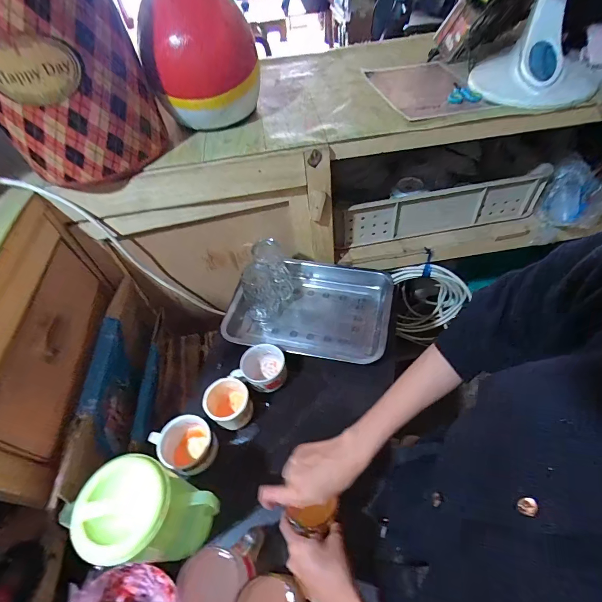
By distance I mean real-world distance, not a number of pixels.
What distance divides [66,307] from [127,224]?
215 mm

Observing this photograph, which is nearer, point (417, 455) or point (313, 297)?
point (417, 455)

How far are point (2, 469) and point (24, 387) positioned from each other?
0.395 ft

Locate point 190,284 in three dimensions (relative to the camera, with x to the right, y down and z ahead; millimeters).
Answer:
(-301, -46, 933)

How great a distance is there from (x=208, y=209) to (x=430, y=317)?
81.8 centimetres

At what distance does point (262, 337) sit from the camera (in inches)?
29.39

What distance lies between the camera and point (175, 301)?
3.065ft

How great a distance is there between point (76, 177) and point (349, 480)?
2.298 feet

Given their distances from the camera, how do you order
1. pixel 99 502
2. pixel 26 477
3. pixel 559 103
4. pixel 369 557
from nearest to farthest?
pixel 99 502 < pixel 369 557 < pixel 26 477 < pixel 559 103

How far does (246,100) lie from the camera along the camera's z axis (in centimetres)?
79.1

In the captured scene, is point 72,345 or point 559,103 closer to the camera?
point 72,345

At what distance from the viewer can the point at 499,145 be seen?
1012 mm

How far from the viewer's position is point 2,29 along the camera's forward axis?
19.18 inches

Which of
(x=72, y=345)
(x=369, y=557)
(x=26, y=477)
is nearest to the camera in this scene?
(x=369, y=557)

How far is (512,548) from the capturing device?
0.23 metres

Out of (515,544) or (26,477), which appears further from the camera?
(26,477)

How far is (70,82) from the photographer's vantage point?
55.1 cm

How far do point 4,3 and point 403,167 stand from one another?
0.89m

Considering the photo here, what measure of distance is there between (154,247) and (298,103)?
48.2 centimetres

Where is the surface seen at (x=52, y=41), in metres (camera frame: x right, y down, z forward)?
(-0.370, -0.387, 0.516)

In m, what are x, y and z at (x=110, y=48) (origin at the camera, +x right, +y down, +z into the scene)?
(-0.320, -0.424, 0.580)

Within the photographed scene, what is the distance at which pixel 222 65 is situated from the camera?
717 mm

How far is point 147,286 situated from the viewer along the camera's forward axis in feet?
2.93
